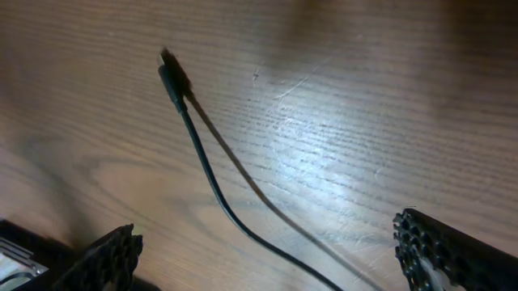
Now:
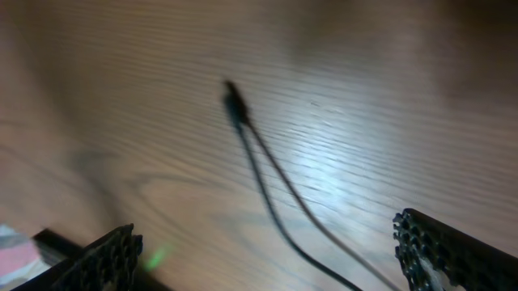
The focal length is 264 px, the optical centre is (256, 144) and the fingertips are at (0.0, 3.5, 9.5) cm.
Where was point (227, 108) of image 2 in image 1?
[165, 81]
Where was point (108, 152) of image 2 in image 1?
[53, 135]
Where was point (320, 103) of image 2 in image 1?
[263, 74]
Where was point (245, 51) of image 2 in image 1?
[180, 17]
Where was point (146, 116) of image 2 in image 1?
[87, 94]
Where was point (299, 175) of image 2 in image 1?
[248, 153]
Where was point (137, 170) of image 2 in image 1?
[85, 153]
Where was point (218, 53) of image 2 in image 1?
[152, 20]
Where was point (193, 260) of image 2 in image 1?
[153, 245]
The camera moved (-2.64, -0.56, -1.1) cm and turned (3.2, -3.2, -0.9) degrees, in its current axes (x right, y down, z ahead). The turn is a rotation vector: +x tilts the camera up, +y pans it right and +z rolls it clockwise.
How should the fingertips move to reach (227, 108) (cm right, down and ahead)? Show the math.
Same point in image 1: (165, 81)
Lens distortion: small
With the camera's turn undone = (165, 81) rotated by (-3.2, 3.2, 0.9) degrees = (183, 96)
Parallax in x = 183 - 227 = -44 px
Pixels from centre = 183 - 256 = -73 px
Depth = (focal length * move right - pixels from centre * move ahead) / parallax = (264 * (-2.64) - (-73) * (-1.1)) / (-44) = (-696.96 - 80.3) / (-44) = -777.26 / (-44) = 17.7 cm
Right of the camera = (x - centre x) * depth / focal length = (227 - 256) * 17.7 / 264 = -1.9 cm
Down from the camera = (y - centre y) * depth / focal length = (108 - 144) * 17.7 / 264 = -2.4 cm
From the fingertips = (right, down, depth) - fingertips = (-1.9, -2.4, 17.7) - (0.0, 3.5, 9.5) = (-1.9, -5.9, 8.2) cm
Is that point where the fingertips would close? no
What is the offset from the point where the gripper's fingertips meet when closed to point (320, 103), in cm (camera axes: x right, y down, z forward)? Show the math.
Same point in image 1: (263, 74)
Lens distortion: small
With the camera's turn undone = (263, 74) rotated by (-3.2, 3.2, 0.9) degrees = (279, 90)
Parallax in x = 279 - 320 = -41 px
Pixels from centre = 279 - 256 = 23 px
Depth = (focal length * move right - pixels from centre * move ahead) / parallax = (264 * (-2.64) - 23 * (-1.1)) / (-41) = (-696.96 - (-25.3)) / (-41) = -671.66 / (-41) = 16.4 cm
Right of the camera = (x - centre x) * depth / focal length = (320 - 256) * 16.4 / 264 = 4.0 cm
Down from the camera = (y - centre y) * depth / focal length = (103 - 144) * 16.4 / 264 = -2.5 cm
From the fingertips = (right, down, depth) - fingertips = (4.0, -2.5, 16.4) - (0.0, 3.5, 9.5) = (4.0, -6.0, 6.9) cm
Is that point where the fingertips would close? no
